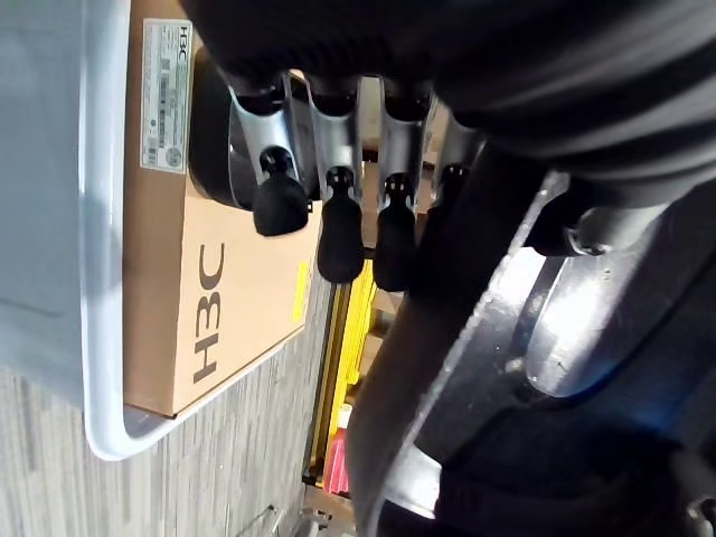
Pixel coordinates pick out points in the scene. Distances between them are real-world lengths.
The segment joining the point at column 16, row 387 and the point at column 68, row 223 has a length of 0.66 m.
Of the point at column 128, row 402 and the point at column 543, row 304, the more distant from the viewpoint is the point at column 128, row 402.
From the viewpoint of this photo, the point at column 198, row 323 is 0.34 m away.
The distance from the camera to the point at column 393, row 514 exceeds that to the point at column 554, row 166 by 0.10 m.
Relative to the camera, the point at column 68, row 223 sits at a depth of 0.29 m.
